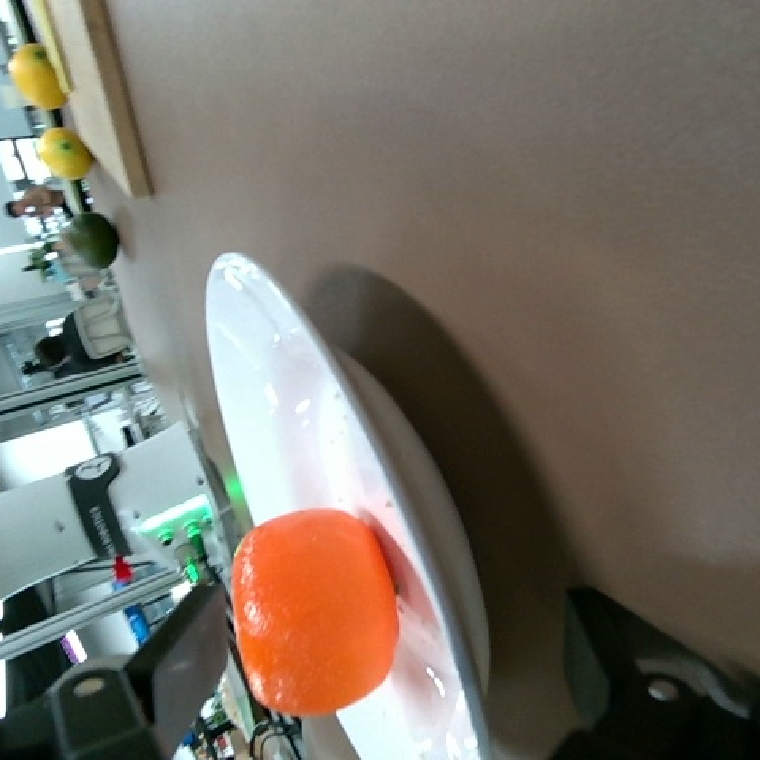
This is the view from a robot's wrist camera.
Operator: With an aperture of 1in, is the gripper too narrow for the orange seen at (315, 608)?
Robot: Yes
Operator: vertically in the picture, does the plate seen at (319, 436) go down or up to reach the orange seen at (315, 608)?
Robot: down
